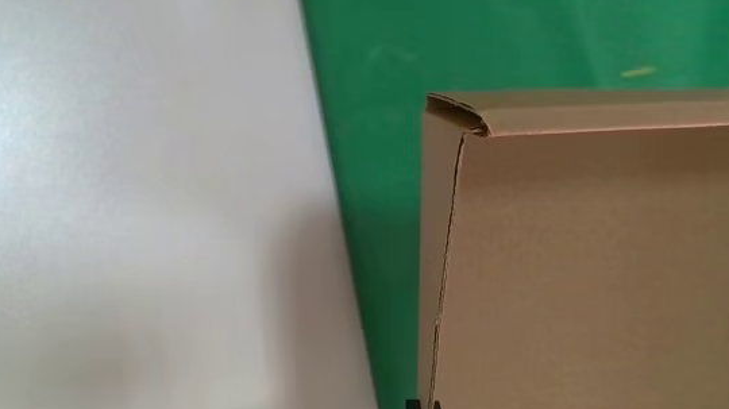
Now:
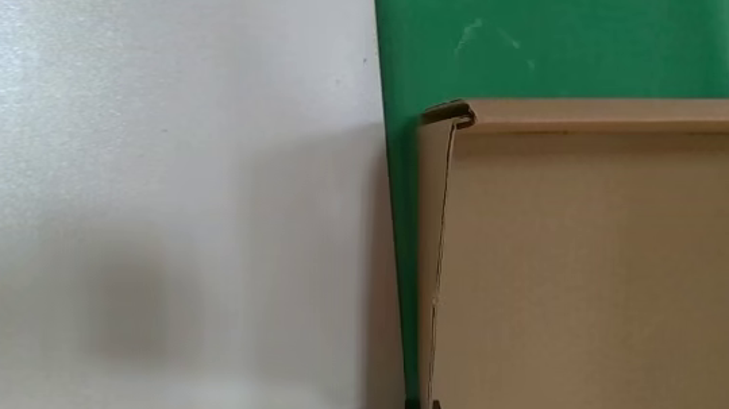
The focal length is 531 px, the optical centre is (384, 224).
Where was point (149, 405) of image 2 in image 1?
[188, 292]
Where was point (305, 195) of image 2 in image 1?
[274, 163]
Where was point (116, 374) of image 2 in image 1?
[168, 272]
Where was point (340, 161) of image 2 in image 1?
[295, 141]
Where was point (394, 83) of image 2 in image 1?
[326, 88]
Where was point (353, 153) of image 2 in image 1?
[302, 135]
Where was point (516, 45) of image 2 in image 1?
[412, 55]
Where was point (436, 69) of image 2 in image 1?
[355, 77]
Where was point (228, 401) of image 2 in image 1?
[236, 293]
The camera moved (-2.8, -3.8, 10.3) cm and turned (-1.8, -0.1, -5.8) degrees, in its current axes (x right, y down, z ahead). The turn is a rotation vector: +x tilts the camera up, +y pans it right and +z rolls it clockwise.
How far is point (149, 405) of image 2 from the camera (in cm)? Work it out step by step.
In image 1: (188, 292)
Lens distortion: small
With the camera's turn undone = (188, 292) rotated by (1.8, 0.1, 5.8) degrees = (185, 255)
Parallax in y = 255 - 405 = -150 px
Pixels from centre = 255 - 224 = 31 px
Depth = (focal length * move down - pixels from centre * move ahead) / parallax = (531 * (-3.8) - 31 * 10.3) / (-150) = (-2017.8 - 319.3) / (-150) = -2337.1 / (-150) = 15.6 cm
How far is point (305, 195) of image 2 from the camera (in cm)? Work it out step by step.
In image 1: (274, 163)
Lens distortion: small
With the camera's turn undone = (274, 163) rotated by (1.8, 0.1, 5.8) degrees = (282, 135)
Parallax in y = 135 - 195 = -60 px
Pixels from centre = 135 - 224 = -89 px
Depth = (focal length * move down - pixels from centre * move ahead) / parallax = (531 * (-3.8) - (-89) * 10.3) / (-60) = (-2017.8 - (-916.7)) / (-60) = -1101.1 / (-60) = 18.4 cm
